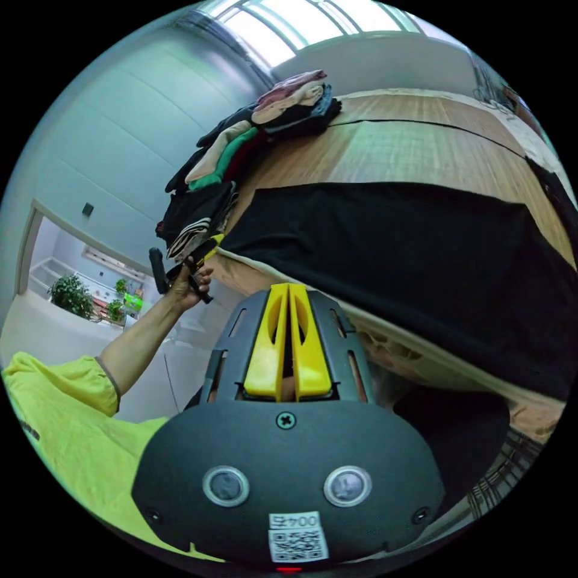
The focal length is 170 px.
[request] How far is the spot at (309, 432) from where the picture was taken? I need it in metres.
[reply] 0.042 m or so.
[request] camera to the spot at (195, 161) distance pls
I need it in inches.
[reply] Depth: 33.6 in.
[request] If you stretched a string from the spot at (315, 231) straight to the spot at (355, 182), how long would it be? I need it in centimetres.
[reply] About 21.3 cm, straight-line.
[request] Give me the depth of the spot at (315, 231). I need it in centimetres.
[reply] I'd estimate 38.2 cm.
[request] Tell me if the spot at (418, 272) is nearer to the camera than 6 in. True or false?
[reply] False.
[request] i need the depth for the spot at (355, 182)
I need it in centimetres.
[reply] Depth: 39.9 cm.
